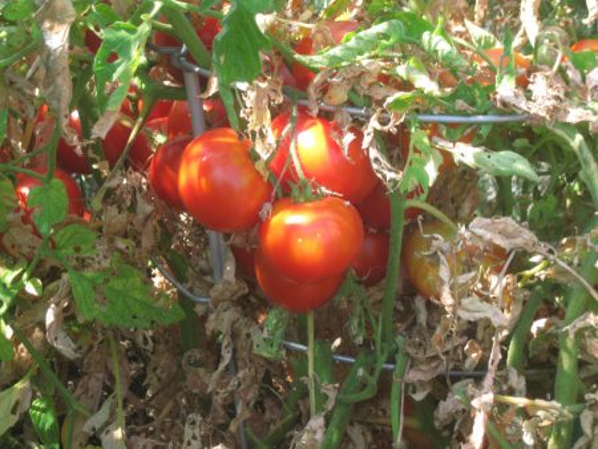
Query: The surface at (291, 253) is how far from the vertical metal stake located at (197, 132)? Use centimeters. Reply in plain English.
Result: About 15.3 centimetres, straight-line.
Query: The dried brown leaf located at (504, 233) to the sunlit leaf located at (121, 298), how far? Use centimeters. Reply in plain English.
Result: It's about 33.3 centimetres.
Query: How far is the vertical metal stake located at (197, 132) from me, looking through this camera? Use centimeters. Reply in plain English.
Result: Around 116.9 centimetres.
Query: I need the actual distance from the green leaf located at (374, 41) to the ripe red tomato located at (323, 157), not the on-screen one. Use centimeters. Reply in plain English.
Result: ~9.7 centimetres
